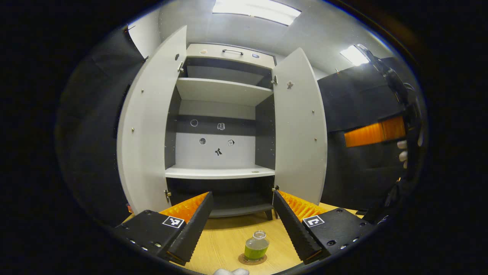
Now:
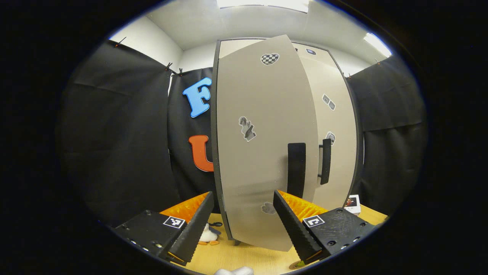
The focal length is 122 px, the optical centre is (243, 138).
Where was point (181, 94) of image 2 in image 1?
hidden
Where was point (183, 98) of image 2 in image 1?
hidden
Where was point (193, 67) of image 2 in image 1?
hidden
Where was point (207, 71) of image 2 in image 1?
hidden
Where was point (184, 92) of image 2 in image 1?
hidden
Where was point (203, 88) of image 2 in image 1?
hidden
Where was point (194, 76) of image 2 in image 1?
hidden
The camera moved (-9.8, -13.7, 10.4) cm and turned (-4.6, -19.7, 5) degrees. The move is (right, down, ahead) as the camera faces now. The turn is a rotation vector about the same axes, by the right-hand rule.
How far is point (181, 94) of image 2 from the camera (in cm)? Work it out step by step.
Same point in image 1: hidden, so can't triangulate
Depth by eye ≈ 87.4 cm
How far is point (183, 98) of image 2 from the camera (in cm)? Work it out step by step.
Same point in image 1: hidden, so can't triangulate
Depth by eye ≈ 87.7 cm
